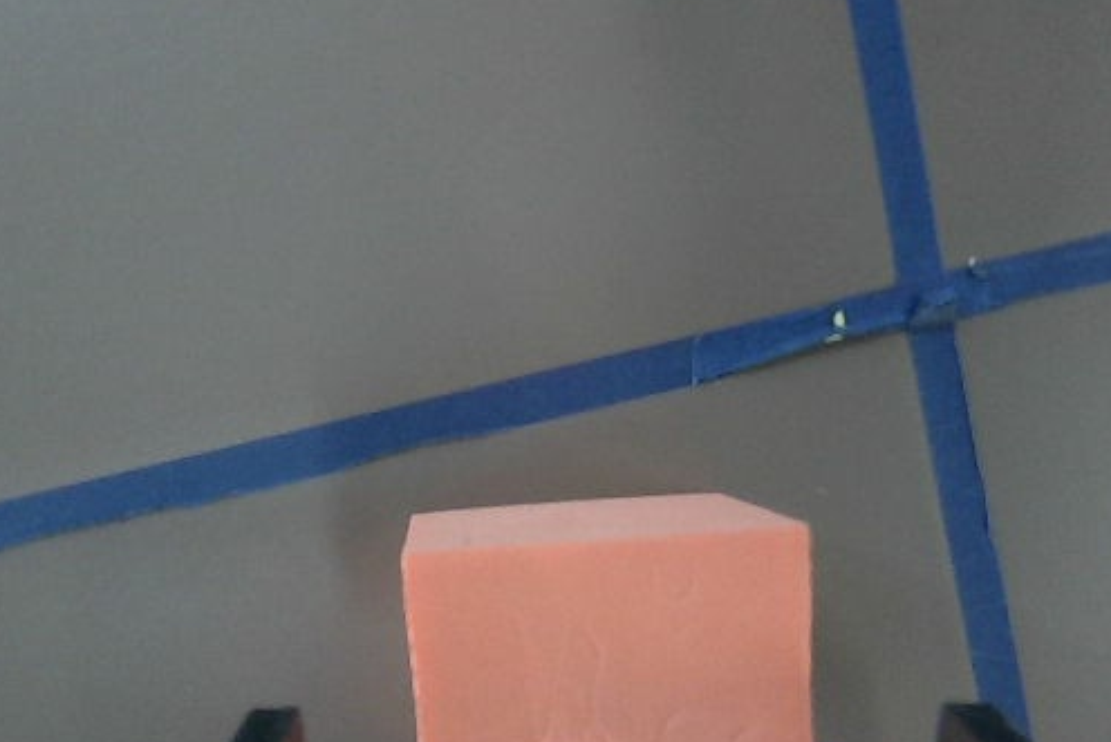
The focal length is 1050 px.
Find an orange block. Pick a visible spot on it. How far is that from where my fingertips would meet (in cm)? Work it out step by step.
Where the fingertips would meet: at (618, 735), depth ≈ 15.9 cm
Orange block: at (610, 651), depth ≈ 15.7 cm
Ahead = object depth - fingertip depth = 15.7 - 15.9 = -0.2 cm
Right of the fingertips ≈ -0.1 cm
Down from the fingertips ≈ -1.3 cm
Total distance = sqrt(ahead^2 + right^2 + down^2) = sqrt((-0.2)^2 + (-0.1)^2 + (-1.3)^2) = 1.3 cm
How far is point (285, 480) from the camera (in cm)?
21.0
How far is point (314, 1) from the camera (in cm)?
20.4
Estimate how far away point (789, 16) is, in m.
0.211
